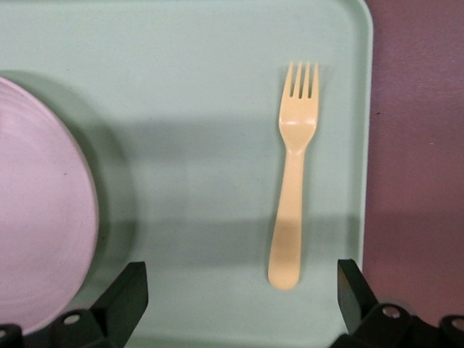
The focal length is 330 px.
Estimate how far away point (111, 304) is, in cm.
11.4
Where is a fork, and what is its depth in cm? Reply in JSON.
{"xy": [293, 176], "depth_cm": 22.0}
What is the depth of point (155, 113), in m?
0.229
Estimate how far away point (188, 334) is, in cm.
24.9
